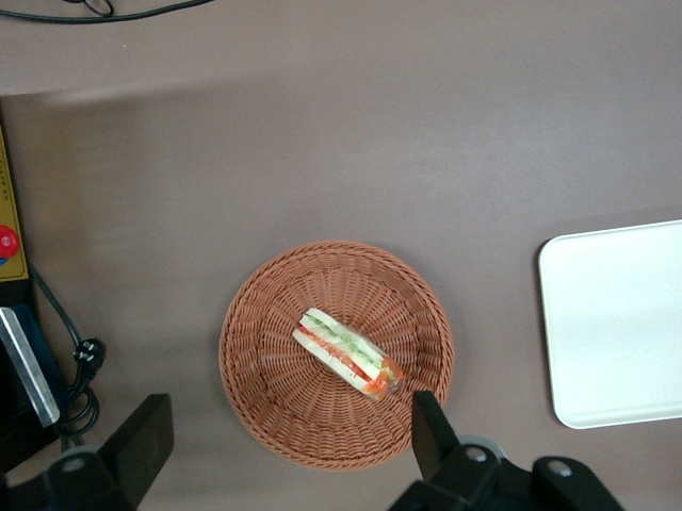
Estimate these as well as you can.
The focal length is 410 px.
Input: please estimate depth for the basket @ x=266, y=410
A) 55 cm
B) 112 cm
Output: A
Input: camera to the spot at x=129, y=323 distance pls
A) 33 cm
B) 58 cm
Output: B
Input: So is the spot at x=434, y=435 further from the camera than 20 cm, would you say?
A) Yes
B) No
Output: B
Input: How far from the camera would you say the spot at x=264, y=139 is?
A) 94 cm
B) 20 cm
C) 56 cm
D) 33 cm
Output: C
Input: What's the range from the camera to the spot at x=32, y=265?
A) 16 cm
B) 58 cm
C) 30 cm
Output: B
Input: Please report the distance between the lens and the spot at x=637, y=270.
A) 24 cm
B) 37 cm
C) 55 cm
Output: C
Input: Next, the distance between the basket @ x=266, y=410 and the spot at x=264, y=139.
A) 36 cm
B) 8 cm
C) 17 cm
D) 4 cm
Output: A
